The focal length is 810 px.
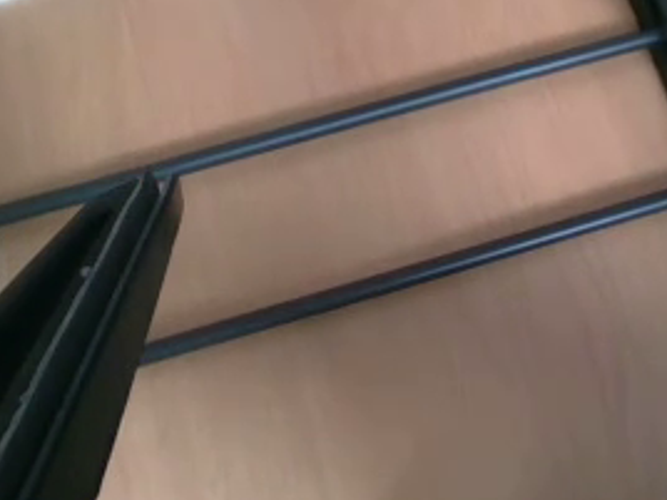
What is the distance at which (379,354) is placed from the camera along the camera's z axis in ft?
2.467

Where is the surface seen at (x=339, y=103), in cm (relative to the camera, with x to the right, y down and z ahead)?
(0.8, -14.8, 81.7)

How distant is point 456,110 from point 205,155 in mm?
250

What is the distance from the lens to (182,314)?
0.776 m

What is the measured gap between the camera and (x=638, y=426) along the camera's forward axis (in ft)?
2.355

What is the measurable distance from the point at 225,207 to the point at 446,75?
25.8 cm

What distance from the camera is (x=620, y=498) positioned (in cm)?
70.5

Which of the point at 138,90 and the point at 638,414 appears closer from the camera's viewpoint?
the point at 638,414

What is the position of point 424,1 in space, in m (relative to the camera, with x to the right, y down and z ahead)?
(0.096, -0.261, 0.839)

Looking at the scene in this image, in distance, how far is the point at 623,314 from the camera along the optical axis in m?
0.743

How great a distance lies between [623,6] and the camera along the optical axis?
2.695ft

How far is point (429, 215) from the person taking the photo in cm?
78.1

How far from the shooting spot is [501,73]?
2.603 feet

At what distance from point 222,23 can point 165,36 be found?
0.059 metres

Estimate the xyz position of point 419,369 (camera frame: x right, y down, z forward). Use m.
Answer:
(0.080, 0.109, 0.746)

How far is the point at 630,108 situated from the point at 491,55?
151 mm

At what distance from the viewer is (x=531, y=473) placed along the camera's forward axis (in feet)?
2.351

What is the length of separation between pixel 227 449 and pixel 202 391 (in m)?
0.056

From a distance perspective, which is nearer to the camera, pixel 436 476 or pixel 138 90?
pixel 436 476

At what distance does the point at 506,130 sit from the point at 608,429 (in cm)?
30.2

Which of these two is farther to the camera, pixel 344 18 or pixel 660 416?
pixel 344 18
